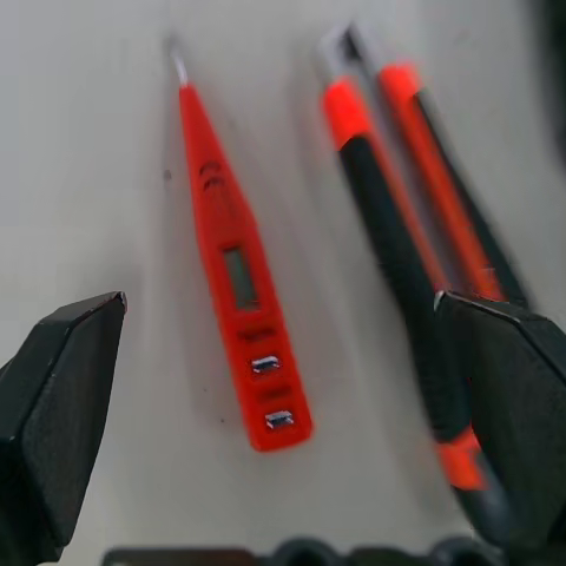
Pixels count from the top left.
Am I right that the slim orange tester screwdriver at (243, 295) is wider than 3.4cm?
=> no
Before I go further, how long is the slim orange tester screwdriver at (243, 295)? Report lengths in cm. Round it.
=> 12
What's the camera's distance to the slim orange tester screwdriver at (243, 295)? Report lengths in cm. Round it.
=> 13
